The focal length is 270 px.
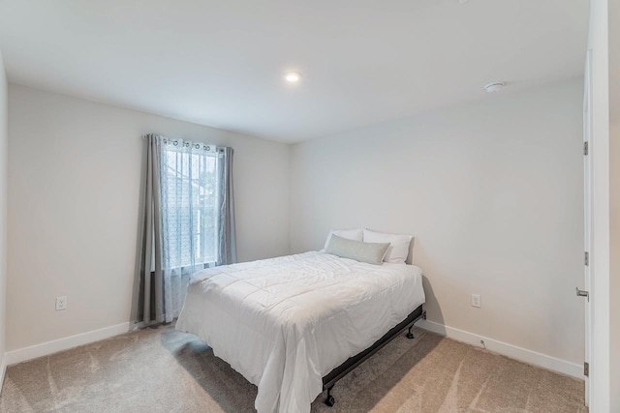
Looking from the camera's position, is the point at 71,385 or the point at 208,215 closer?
the point at 71,385

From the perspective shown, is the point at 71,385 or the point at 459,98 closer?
the point at 71,385

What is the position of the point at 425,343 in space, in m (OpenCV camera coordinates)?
(1.13, 1.35, 2.68)

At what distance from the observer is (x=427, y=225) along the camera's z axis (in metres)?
2.96

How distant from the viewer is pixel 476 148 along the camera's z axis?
265 cm

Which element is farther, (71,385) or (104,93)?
(104,93)

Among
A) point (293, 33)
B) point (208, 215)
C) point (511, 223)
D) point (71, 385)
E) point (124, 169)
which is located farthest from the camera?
point (208, 215)

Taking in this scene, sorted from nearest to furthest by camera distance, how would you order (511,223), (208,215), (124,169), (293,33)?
(293,33) < (511,223) < (124,169) < (208,215)

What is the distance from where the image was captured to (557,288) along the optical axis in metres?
2.25

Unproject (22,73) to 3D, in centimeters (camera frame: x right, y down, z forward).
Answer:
(-222, -103, 212)

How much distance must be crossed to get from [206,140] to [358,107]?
78.1 inches

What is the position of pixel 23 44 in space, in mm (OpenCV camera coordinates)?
(-1845, -1042, 1762)

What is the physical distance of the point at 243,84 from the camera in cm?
233

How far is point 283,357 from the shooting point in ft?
5.24

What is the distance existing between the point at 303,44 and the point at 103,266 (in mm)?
2816

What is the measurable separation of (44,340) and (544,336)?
4.34 meters

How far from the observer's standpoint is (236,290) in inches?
81.2

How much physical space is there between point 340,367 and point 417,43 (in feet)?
7.17

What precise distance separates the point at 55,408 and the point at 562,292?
3785mm

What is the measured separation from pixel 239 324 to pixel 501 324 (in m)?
2.34

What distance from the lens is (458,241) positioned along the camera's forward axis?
108 inches

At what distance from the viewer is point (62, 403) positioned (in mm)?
1814

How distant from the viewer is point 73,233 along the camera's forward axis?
2590mm
